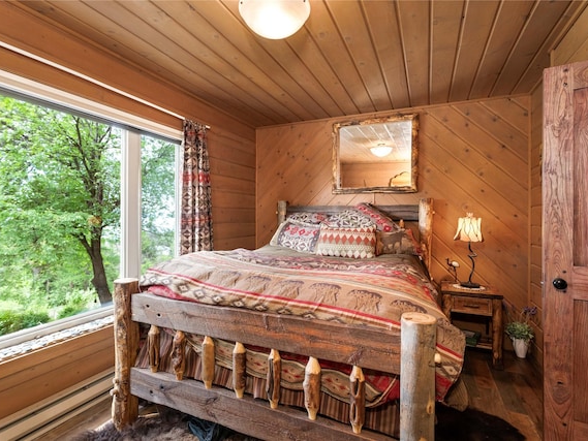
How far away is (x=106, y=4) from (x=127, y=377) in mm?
2062

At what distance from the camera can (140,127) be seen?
2293 millimetres

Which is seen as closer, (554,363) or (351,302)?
(351,302)

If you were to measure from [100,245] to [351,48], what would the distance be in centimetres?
237

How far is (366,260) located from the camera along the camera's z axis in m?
2.12

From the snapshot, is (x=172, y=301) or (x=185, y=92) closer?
(x=172, y=301)

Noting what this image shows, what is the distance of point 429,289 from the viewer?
158cm

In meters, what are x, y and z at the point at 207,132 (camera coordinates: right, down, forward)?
(-0.93, -0.93, 2.96)

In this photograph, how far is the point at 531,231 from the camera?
2.61 m

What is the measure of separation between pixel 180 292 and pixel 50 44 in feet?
5.63

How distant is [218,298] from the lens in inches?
52.9

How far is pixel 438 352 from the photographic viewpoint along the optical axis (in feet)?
3.37

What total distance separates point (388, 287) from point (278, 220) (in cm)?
240

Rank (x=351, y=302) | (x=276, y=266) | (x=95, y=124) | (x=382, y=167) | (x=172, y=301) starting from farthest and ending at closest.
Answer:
(x=382, y=167)
(x=95, y=124)
(x=276, y=266)
(x=172, y=301)
(x=351, y=302)

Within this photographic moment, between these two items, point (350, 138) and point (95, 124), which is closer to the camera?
point (95, 124)

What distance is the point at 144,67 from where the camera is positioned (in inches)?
87.0

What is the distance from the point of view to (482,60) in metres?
2.13

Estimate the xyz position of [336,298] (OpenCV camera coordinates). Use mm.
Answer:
(178, 333, 1187)

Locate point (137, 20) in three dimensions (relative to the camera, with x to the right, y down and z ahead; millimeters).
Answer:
(-944, -1211, 1673)

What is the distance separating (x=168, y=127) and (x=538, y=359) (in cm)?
363

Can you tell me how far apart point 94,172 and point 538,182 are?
361 cm

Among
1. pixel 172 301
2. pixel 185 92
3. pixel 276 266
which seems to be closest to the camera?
pixel 172 301

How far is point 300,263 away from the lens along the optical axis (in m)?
1.88
